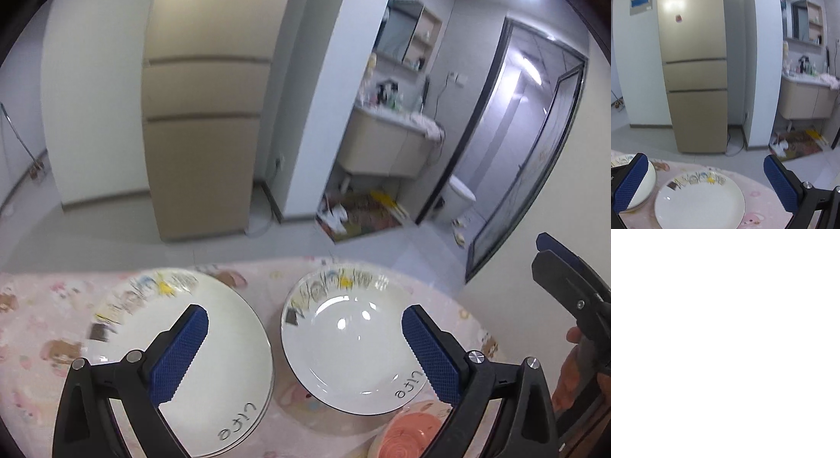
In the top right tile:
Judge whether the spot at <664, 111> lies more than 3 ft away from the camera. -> Yes.
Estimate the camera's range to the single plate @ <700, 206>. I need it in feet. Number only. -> 0.9
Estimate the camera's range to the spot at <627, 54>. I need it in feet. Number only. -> 4.3
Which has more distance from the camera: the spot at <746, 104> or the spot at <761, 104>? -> spot at <746, 104>
